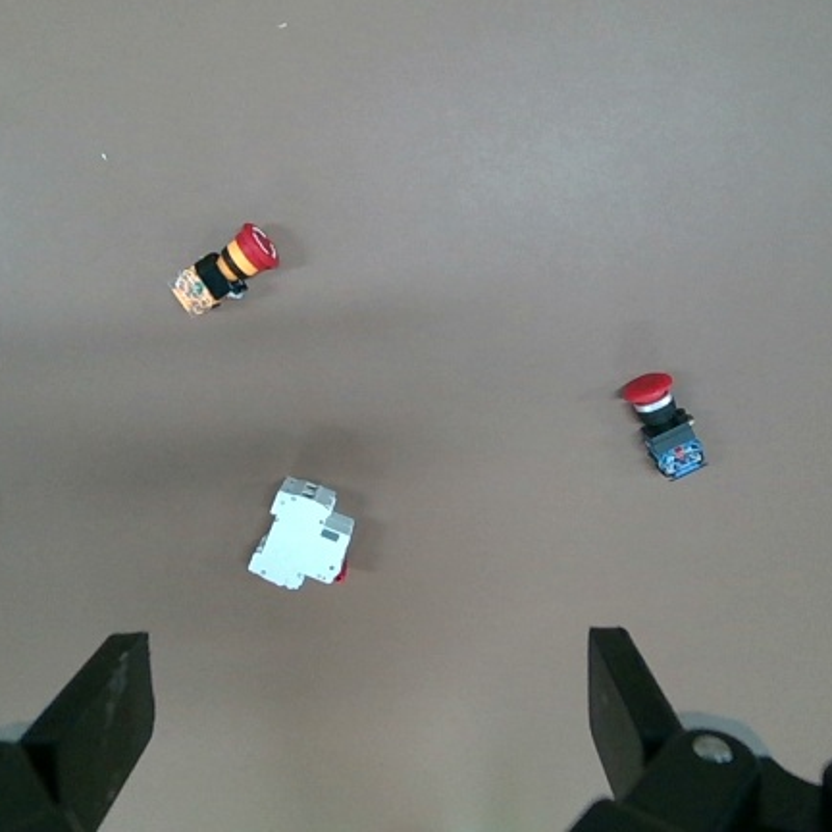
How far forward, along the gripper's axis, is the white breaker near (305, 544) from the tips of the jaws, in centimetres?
It's 40.7 centimetres.

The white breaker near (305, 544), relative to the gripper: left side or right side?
For the white breaker near (305, 544), it's left.

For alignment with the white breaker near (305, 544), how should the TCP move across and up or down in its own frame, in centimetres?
Move the gripper 7.4 centimetres to the left and 12.2 centimetres down.

